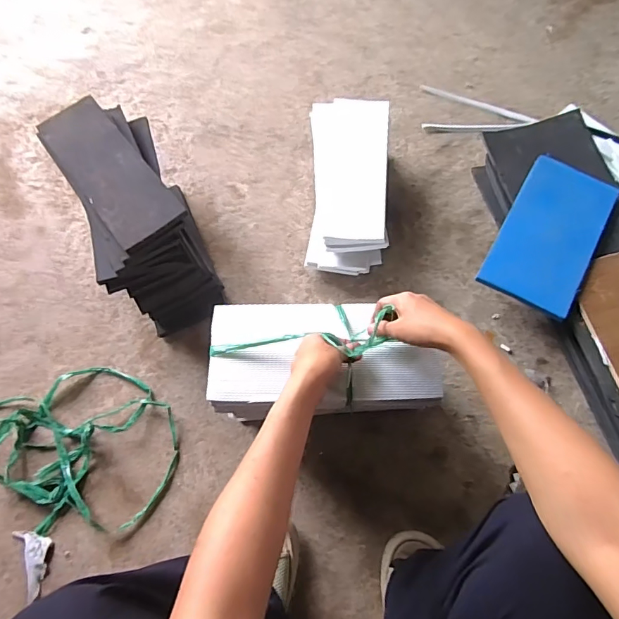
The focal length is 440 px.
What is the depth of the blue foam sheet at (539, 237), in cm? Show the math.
Endpoints: (579, 171), (519, 301)
Actual size: about 24.7 cm
Apparent size = sqrt((579 - 519)^2 + (301 - 171)^2) = 143 px
Depth = focal length * actual size / apparent size = 440 * 24.7 / 143 = 76.0 cm
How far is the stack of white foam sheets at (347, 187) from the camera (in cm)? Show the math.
Endpoints: (352, 99), (346, 274)
Actual size: about 31.8 cm
Apparent size = sqrt((352 - 346)^2 + (274 - 99)^2) = 175 px
Depth = focal length * actual size / apparent size = 440 * 31.8 / 175 = 80.0 cm
